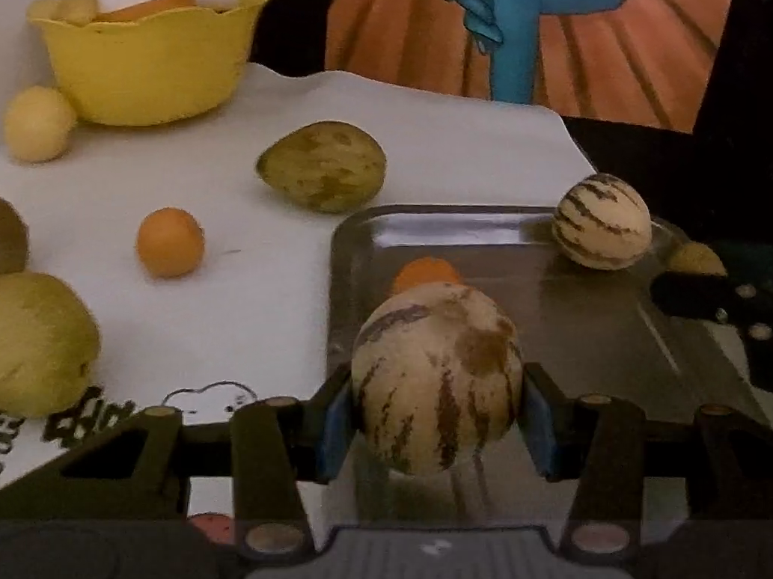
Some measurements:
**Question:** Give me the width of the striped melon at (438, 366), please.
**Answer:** 4 cm

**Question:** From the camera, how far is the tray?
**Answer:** 26 cm

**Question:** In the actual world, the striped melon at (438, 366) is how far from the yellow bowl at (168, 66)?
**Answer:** 33 cm

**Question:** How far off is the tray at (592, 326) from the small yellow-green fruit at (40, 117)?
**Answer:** 38 cm

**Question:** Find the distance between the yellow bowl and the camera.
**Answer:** 35 cm

